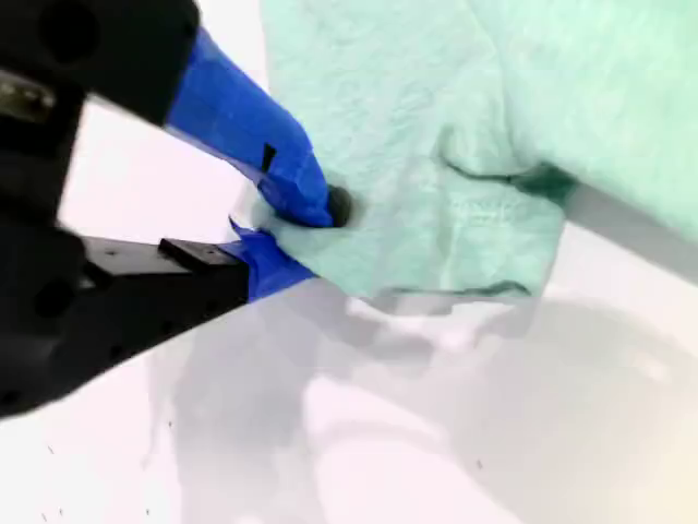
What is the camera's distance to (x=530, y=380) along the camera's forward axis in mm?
115

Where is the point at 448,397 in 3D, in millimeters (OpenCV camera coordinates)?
(20, 43, 126)

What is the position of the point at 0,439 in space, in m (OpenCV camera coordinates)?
(-0.227, 0.125, 0.294)

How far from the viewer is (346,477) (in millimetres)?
143

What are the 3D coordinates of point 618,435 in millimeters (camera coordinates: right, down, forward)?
(53, 43, 103)

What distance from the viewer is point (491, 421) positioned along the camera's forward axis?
4.68 inches

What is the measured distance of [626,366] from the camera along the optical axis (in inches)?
4.11

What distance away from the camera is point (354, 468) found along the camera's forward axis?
141 millimetres

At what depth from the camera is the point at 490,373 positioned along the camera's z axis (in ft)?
0.395

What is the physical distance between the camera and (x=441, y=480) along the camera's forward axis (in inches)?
4.92

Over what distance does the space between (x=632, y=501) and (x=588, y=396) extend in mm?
23

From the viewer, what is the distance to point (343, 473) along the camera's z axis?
14.4 centimetres

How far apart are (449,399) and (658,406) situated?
47mm

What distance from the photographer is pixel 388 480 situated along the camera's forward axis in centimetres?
13.4

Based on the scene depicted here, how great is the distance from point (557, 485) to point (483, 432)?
0.77 inches
